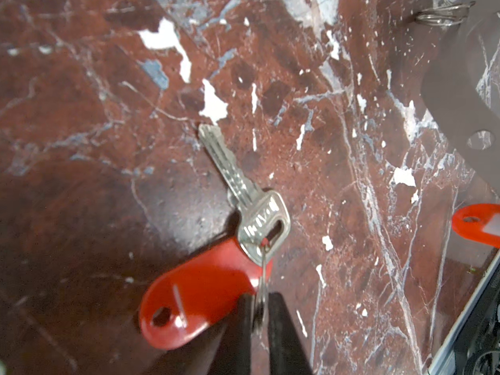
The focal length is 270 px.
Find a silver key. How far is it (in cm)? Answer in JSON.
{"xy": [265, 220], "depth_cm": 10.3}
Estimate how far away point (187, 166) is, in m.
0.09
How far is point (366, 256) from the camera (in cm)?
14.9
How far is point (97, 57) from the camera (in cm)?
7.1
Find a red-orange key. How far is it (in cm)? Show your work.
Location: (194, 295)
Edge pixels: (178, 266), (216, 322)
Span in pixels = sqrt((216 - 178)^2 + (322 - 266)^2) = 68 px
True span ≈ 2.3 cm
Depth = focal length * true span / span in pixels = 270 * 2.3 / 68 = 9.1 cm
